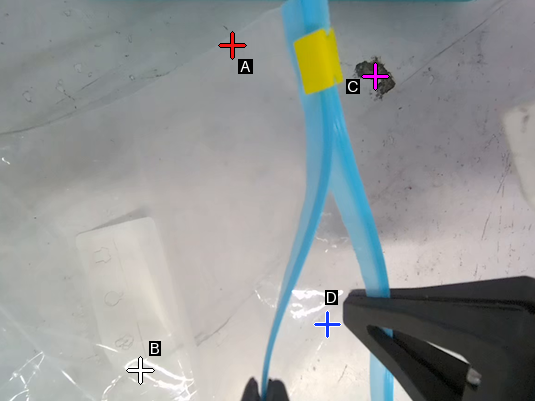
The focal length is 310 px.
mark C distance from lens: 23 cm
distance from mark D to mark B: 13 cm
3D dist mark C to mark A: 10 cm
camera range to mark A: 21 cm
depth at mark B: 20 cm
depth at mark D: 22 cm
